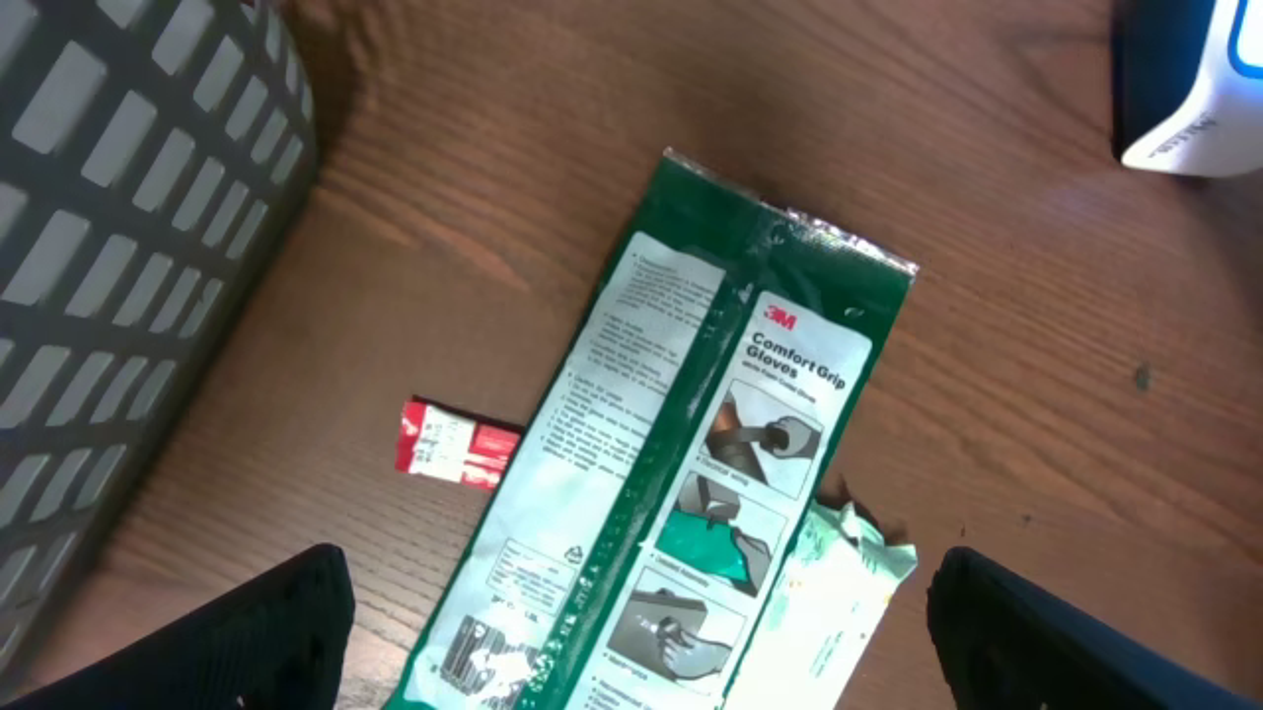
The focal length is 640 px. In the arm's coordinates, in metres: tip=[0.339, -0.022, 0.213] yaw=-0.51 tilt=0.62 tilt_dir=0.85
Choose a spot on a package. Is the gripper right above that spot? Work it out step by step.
Package: pixel (598, 610)
Spot straight below the gripper: (568, 496)
Gap right in the image ≈ 0.015 m
Gap up in the image ≈ -0.049 m
Image right, in the arm's axes = (cos(yaw), sin(yaw)) = (cos(-0.51), sin(-0.51)) = (0.873, -0.488)
Image up, in the arm's axes = (-sin(yaw), cos(yaw)) = (0.488, 0.873)
Move = gap right × image right + gap up × image up = 0.015 × (0.873, -0.488) + (-0.049) × (0.488, 0.873) = (-0.011, -0.050) m
Target = tip + move = (0.339, -0.022) + (-0.011, -0.050) = (0.328, -0.072) m
Distance to move = √((-0.011)² + (-0.050)²) = 0.051 m
Lined up (within 0.02 m)? 0.051 ≥ 0.02, so no
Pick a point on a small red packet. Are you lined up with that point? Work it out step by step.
Small red packet: pixel (458, 446)
Spot straight below the gripper: (568, 496)
Gap right in the image ≈ -0.053 m
Gap up in the image ≈ 0.022 m
Image right, in the arm's axes = (cos(yaw), sin(yaw)) = (cos(-0.51), sin(-0.51)) = (0.873, -0.488)
Image up, in the arm's axes = (-sin(yaw), cos(yaw)) = (0.488, 0.873)
Move = gap right × image right + gap up × image up = -0.053 × (0.873, -0.488) + 0.022 × (0.488, 0.873) = (-0.036, 0.045) m
Target = tip + move = (0.339, -0.022) + (-0.036, 0.045) = (0.303, 0.023) m
Distance to move = √((-0.036)² + 0.045²) = 0.058 m
Lined up (within 0.02 m)? 0.058 ≥ 0.02, so no
